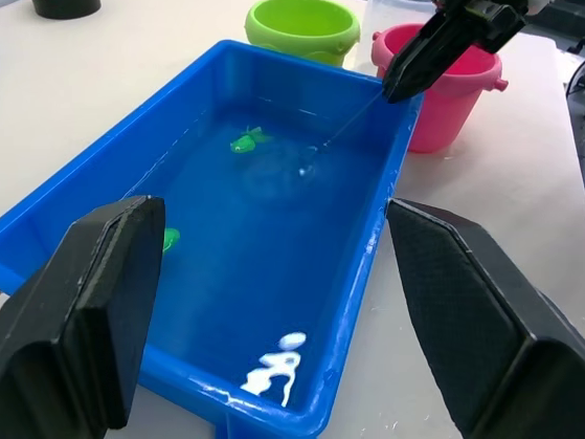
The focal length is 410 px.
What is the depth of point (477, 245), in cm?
6.9
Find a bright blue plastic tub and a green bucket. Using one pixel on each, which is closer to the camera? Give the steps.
Bright blue plastic tub: pixel (268, 263), depth ≈ 25.9 cm
Green bucket: pixel (282, 20), depth ≈ 41.9 cm
Compare the depths: 25.9 < 41.9
Answer: bright blue plastic tub
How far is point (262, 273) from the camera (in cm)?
25.2
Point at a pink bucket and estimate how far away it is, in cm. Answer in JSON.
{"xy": [445, 119], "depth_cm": 33.6}
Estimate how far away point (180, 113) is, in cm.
32.4
